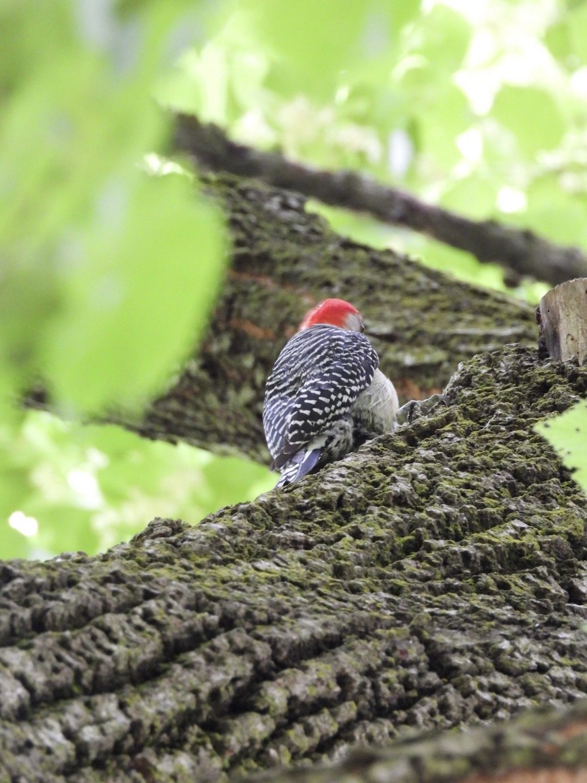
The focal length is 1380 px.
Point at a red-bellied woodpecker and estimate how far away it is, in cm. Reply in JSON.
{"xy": [325, 393], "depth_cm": 126.7}
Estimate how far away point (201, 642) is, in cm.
71.6
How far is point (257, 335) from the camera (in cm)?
126.3
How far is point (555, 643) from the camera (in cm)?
75.0
